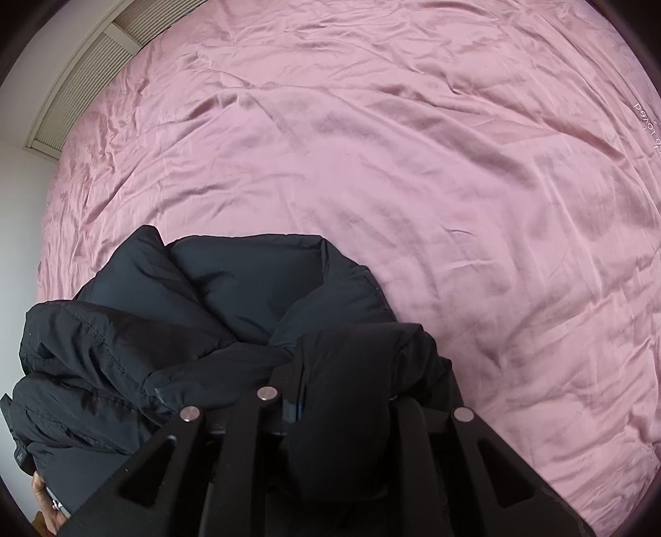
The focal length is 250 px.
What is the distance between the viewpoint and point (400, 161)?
16.7cm

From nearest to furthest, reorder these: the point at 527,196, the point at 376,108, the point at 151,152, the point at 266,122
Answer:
1. the point at 527,196
2. the point at 376,108
3. the point at 266,122
4. the point at 151,152

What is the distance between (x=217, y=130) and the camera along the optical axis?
0.22 metres

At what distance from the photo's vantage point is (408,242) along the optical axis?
16.5 cm

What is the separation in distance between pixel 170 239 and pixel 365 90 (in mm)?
241

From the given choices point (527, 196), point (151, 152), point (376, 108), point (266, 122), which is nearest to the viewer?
point (527, 196)

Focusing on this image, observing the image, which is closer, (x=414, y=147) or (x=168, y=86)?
(x=414, y=147)

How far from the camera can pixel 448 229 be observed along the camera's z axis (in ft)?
0.51

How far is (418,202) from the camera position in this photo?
163 millimetres

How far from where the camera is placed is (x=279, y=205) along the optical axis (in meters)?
0.20

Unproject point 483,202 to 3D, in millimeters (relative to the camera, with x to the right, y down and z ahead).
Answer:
(108, -53, 147)

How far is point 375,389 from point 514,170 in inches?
7.02

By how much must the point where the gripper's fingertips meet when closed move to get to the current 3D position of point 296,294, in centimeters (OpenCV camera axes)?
(-2.2, -2.6, 4.2)

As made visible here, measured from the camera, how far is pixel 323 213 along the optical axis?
186 millimetres

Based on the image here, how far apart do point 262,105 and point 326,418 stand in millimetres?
257

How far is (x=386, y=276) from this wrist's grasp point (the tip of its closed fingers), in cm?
6.7

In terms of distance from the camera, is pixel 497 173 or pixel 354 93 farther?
pixel 354 93

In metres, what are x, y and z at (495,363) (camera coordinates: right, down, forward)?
(0.117, 0.058, 0.142)

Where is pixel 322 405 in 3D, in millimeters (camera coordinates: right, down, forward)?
(-2, 38, 71)

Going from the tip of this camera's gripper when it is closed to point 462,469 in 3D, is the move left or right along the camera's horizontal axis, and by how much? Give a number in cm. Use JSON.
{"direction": "right", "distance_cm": 3.6}

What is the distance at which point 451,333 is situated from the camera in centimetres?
15.3

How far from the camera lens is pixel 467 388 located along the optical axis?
0.15 metres

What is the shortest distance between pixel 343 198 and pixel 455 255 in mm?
90

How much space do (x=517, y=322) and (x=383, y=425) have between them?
13.4 centimetres

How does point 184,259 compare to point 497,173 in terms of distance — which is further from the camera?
point 184,259

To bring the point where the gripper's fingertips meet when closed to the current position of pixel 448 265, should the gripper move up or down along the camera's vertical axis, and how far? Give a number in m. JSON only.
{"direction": "up", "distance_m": 0.046}

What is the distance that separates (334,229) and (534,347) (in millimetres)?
174
